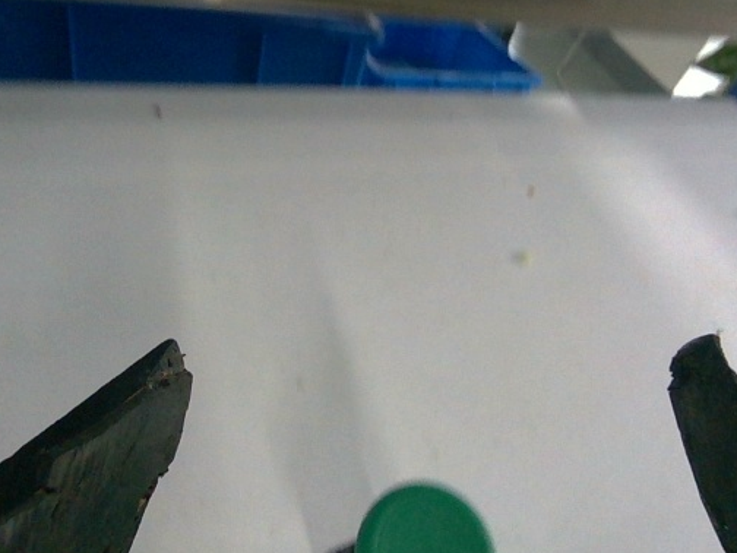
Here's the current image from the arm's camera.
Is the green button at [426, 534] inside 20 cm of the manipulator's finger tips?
yes
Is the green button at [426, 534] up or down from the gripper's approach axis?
down
